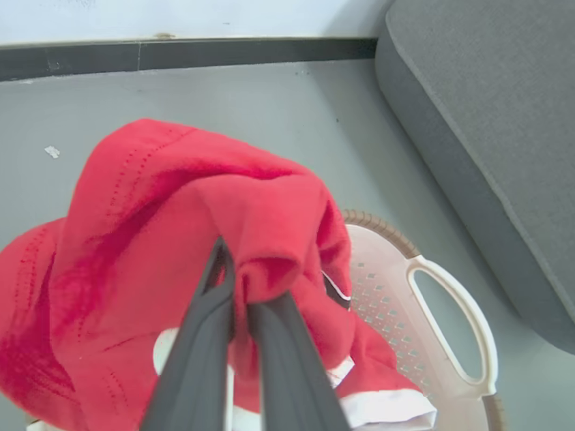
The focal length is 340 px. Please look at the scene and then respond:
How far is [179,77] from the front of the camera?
0.470 metres

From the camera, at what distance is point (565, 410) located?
0.456 meters

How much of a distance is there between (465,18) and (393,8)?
107 mm

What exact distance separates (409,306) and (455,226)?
1.063 feet

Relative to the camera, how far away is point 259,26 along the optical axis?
471 millimetres

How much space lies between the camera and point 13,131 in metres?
0.335

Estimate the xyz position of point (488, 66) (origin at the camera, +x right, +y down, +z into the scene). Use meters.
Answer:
(0.232, -0.172, 0.395)

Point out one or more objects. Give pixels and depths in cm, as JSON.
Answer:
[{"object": "grey seat", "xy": [548, 131], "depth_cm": 36.9}]

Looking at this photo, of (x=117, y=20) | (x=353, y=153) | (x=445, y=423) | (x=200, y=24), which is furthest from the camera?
(x=353, y=153)

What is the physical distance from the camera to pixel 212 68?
0.504 metres

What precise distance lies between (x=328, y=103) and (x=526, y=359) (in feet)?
1.560

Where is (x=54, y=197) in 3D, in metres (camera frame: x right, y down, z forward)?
(-0.252, -0.019, 0.330)

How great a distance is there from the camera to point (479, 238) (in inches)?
18.32

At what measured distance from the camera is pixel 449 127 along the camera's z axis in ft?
1.470

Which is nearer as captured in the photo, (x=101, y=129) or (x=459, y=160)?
(x=101, y=129)

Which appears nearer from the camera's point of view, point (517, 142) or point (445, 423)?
point (445, 423)

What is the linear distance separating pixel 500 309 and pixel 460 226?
0.132 m

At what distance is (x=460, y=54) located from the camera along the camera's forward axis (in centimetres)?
41.3
